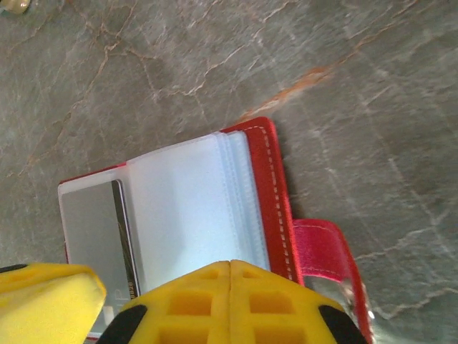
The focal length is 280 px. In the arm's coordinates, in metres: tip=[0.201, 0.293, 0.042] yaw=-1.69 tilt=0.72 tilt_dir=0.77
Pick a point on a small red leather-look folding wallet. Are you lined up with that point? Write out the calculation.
Small red leather-look folding wallet: pixel (195, 203)
Spot straight below the gripper: (260, 259)
Gap right in the picture ≈ -0.030 m
Gap up in the picture ≈ 0.021 m
Picture right, in the arm's axes = (cos(yaw), sin(yaw)) = (cos(-1.69), sin(-1.69)) = (-0.119, -0.993)
Picture up, in the arm's axes = (-sin(yaw), cos(yaw)) = (0.993, -0.119)
Move = gap right × picture right + gap up × picture up = -0.030 × (-0.119, -0.993) + 0.021 × (0.993, -0.119) = (0.024, 0.027) m
Goal = tip + move = (0.201, 0.293) + (0.024, 0.027) = (0.225, 0.320) m
Length of the move = √(0.024² + 0.027²) = 0.036 m
Lined up (within 0.02 m)? 0.036 ≥ 0.02, so no
